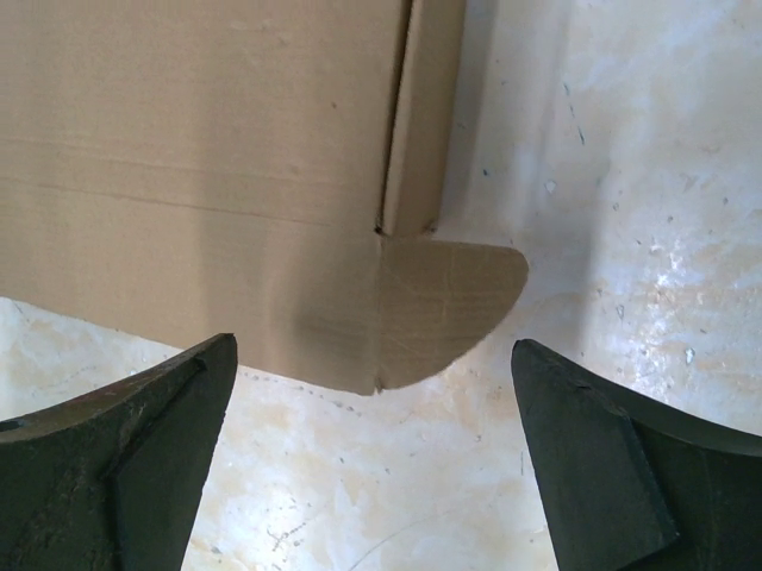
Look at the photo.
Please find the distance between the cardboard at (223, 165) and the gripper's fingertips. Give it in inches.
The cardboard at (223, 165) sits 3 in from the gripper's fingertips.
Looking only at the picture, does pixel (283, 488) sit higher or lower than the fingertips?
Pixel (283, 488) is lower in the picture.
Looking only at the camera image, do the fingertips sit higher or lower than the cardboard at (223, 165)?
In the camera image, the fingertips appear lower than the cardboard at (223, 165).
